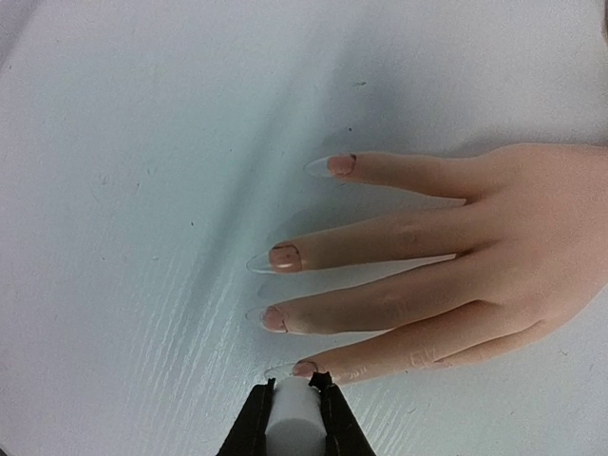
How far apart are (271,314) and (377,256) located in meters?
0.045

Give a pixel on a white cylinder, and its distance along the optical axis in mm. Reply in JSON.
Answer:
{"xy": [294, 432], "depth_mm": 68}

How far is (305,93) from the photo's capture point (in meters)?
0.145

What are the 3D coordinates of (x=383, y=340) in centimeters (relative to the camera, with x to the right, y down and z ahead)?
(3.0, 3.8, 10.6)

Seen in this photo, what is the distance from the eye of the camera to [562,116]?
0.424ft

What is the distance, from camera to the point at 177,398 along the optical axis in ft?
0.481

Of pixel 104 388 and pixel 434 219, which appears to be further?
pixel 104 388

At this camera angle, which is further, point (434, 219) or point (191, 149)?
point (191, 149)

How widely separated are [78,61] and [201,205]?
0.470 ft

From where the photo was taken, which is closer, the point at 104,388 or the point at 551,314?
the point at 551,314

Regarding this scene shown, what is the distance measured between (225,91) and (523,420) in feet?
0.763

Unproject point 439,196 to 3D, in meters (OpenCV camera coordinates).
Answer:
(0.049, -0.011, 0.106)

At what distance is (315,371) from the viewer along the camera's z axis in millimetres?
108

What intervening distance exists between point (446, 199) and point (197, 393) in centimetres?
14.5

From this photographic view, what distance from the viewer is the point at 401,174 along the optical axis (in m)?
0.104

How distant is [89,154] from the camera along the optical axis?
0.158m

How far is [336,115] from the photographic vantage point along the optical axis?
143 mm

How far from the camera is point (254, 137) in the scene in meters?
0.147
